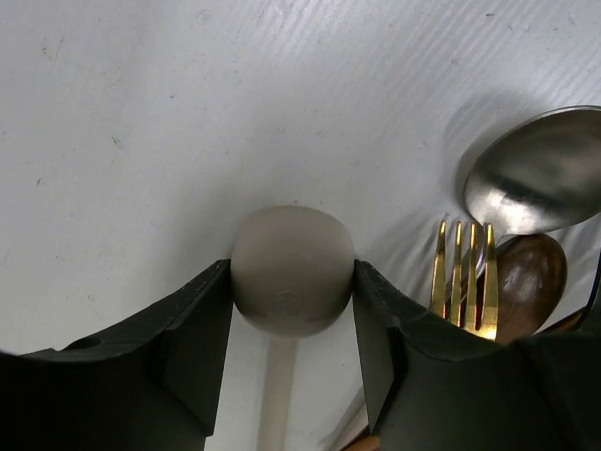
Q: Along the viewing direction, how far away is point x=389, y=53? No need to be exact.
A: Approximately 0.12 m.
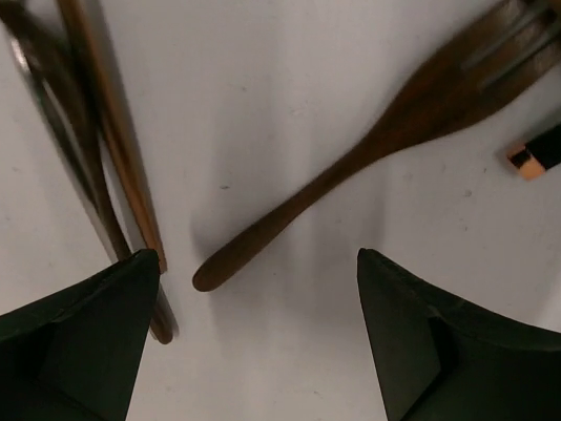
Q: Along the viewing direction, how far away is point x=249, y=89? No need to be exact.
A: Approximately 0.13 m.
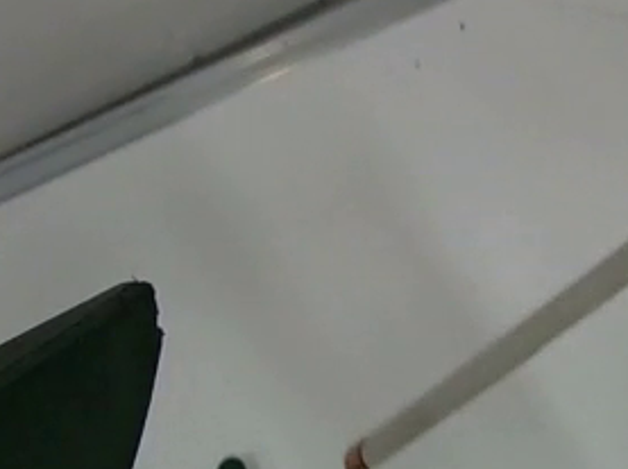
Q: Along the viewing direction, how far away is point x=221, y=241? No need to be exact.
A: Approximately 0.57 m.
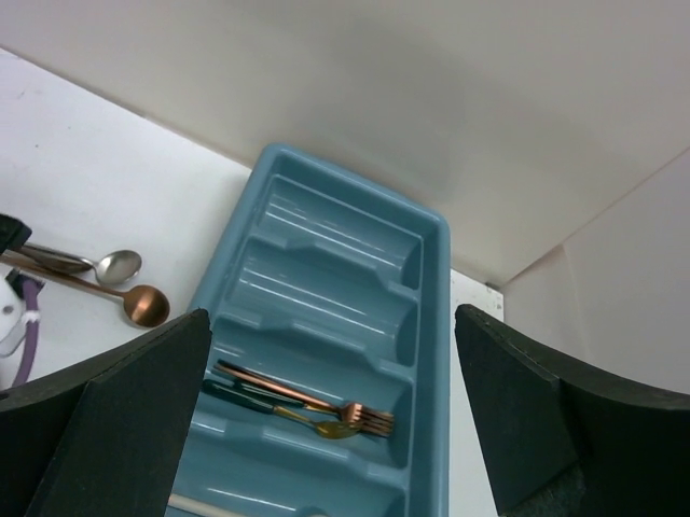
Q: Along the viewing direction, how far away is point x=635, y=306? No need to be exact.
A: Approximately 0.50 m.
